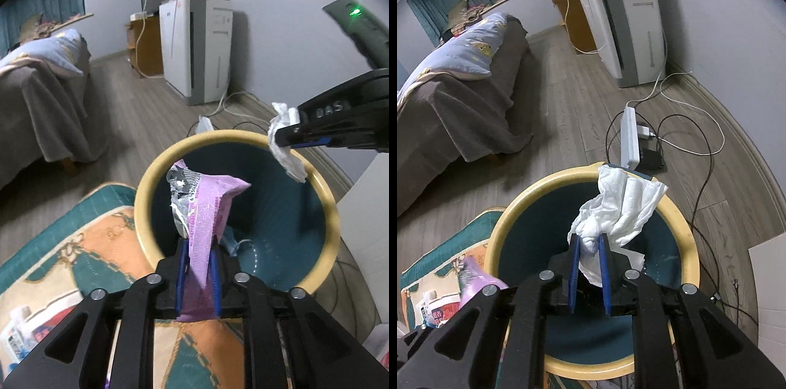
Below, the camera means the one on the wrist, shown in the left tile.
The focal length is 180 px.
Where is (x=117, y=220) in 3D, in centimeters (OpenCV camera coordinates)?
(-10.0, 3.3, 22.2)

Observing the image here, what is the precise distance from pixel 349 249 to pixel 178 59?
105.3 cm

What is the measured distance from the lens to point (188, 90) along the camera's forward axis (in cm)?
79.7

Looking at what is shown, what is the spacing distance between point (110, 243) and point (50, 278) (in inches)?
4.29

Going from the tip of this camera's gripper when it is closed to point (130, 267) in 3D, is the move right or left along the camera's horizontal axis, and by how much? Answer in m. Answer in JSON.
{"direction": "left", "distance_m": 0.075}

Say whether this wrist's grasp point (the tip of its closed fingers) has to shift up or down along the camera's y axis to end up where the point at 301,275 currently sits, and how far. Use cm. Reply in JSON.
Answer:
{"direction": "down", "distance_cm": 6.2}

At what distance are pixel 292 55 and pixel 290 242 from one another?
26.16 inches

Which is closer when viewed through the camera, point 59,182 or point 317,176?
point 317,176

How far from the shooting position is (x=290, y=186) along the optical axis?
28.0 cm

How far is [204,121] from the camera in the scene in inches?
25.45

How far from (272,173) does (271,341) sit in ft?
0.958

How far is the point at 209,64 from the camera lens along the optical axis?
710mm

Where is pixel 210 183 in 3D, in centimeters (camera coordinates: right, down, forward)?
(1.1, -0.7, 12.7)

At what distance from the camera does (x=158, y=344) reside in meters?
0.137

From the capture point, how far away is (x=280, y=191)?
30.3 cm

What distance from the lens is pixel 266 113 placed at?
29.67 inches

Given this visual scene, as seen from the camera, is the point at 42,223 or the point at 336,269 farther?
the point at 42,223

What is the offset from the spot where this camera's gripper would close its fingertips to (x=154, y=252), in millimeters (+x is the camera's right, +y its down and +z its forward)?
(-42, 20, 40)

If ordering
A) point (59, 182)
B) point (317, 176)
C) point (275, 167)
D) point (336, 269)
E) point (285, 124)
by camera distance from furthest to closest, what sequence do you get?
point (59, 182) > point (336, 269) > point (275, 167) > point (317, 176) > point (285, 124)

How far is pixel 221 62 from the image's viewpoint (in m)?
0.718

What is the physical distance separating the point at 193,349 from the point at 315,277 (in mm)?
146

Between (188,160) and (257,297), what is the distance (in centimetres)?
23.3

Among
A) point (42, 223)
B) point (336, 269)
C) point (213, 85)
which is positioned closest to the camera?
point (336, 269)

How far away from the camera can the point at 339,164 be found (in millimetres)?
510

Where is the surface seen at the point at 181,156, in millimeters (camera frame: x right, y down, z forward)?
(-19, -55, 264)

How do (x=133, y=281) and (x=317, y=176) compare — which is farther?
(x=317, y=176)

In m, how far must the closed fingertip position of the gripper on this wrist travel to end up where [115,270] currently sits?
0.120
